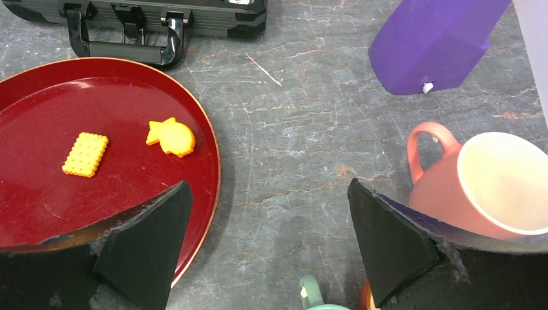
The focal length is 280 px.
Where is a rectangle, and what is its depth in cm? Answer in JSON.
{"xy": [86, 154], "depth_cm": 29.4}
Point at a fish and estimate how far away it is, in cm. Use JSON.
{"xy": [171, 137], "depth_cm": 29.7}
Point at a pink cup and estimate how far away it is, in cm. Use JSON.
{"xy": [492, 187], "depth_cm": 26.2}
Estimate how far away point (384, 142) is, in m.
0.333
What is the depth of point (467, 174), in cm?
26.8
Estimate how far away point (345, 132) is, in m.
0.335
